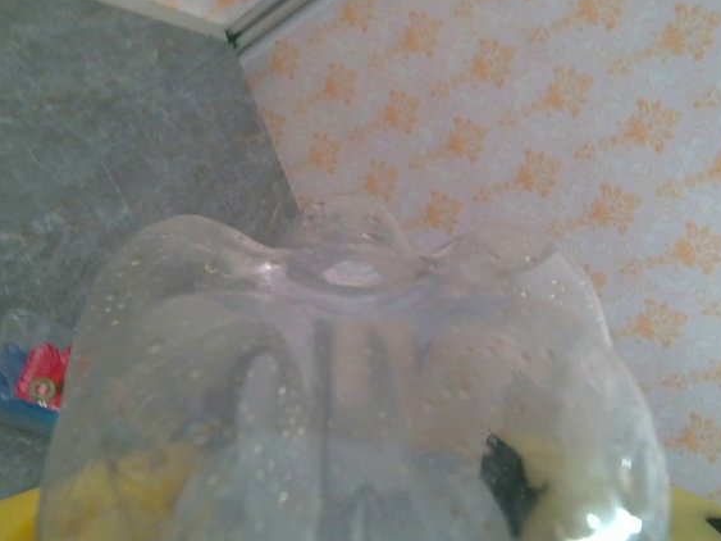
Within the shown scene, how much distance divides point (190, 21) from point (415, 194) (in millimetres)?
354

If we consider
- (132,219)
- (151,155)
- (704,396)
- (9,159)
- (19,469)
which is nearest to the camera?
(19,469)

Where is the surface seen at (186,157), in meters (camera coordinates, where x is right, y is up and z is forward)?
(-0.178, 0.116, 0.509)

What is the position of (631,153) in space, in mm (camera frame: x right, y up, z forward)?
(297, 128, 560)

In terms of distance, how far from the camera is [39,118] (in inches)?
14.89

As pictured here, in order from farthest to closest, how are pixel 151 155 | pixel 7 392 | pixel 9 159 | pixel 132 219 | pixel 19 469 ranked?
1. pixel 151 155
2. pixel 132 219
3. pixel 9 159
4. pixel 19 469
5. pixel 7 392

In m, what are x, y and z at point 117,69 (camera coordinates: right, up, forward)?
(-0.230, 0.190, 0.467)

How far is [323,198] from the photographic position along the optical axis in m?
0.72

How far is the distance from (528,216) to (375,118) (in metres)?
0.23

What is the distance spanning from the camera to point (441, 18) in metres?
0.61

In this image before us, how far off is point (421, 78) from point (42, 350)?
1.718 ft

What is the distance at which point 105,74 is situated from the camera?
45.1 centimetres

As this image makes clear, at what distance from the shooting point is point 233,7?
65.3cm

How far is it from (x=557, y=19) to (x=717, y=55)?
0.16 metres

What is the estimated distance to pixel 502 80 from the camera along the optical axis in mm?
597

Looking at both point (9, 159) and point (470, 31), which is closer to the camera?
point (9, 159)

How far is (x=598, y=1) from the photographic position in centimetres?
54.4

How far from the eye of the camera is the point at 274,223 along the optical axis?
23.74 inches

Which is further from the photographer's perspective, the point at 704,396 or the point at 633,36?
the point at 704,396

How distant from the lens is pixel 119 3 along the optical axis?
0.52 m

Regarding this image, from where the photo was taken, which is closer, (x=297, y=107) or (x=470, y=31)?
(x=470, y=31)

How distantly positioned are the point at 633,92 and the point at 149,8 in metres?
0.54

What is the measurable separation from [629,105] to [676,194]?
0.354 ft
